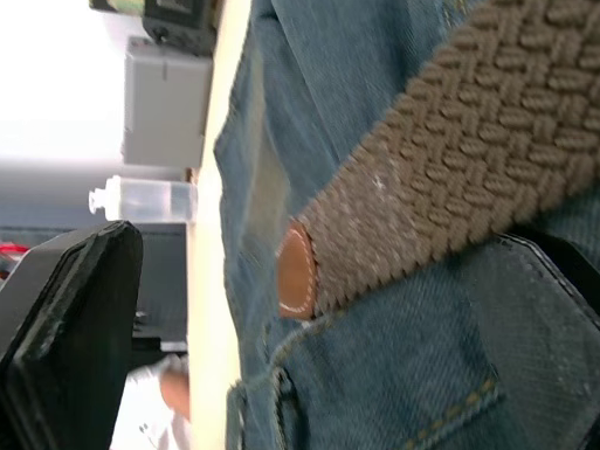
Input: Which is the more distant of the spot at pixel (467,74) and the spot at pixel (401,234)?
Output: the spot at pixel (401,234)
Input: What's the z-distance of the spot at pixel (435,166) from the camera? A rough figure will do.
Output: 87 mm
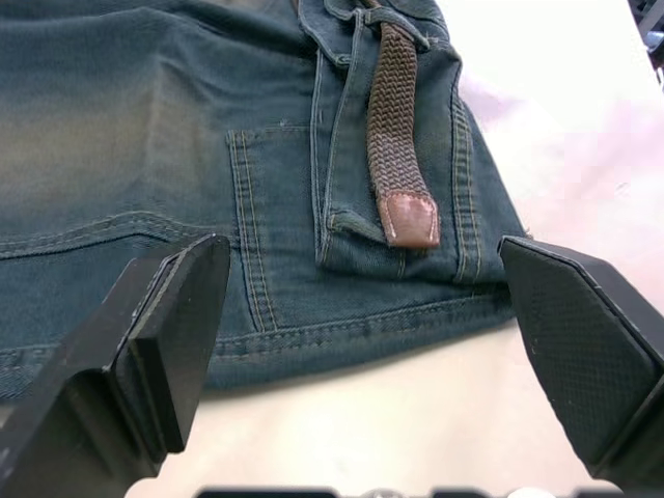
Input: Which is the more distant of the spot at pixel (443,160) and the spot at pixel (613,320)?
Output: the spot at pixel (443,160)
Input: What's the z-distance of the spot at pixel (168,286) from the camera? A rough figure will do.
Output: 68 mm
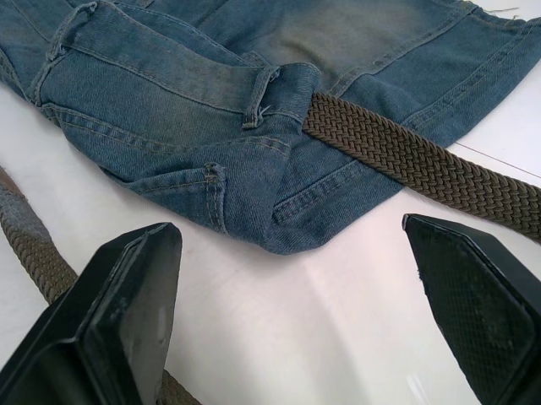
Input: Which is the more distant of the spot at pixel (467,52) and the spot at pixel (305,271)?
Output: the spot at pixel (467,52)
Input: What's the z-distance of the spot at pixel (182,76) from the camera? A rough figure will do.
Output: 225 mm
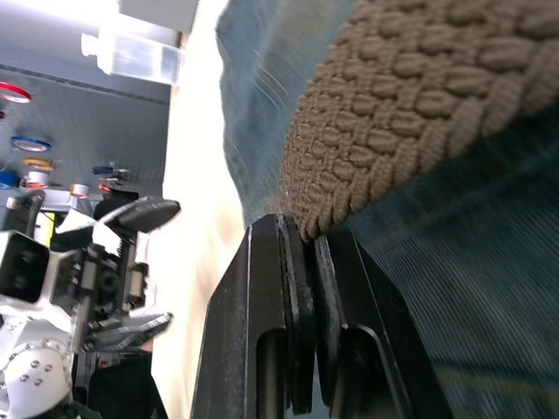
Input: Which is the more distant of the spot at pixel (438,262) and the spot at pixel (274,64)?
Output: the spot at pixel (274,64)
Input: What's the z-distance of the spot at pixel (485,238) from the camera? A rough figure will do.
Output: 93 mm
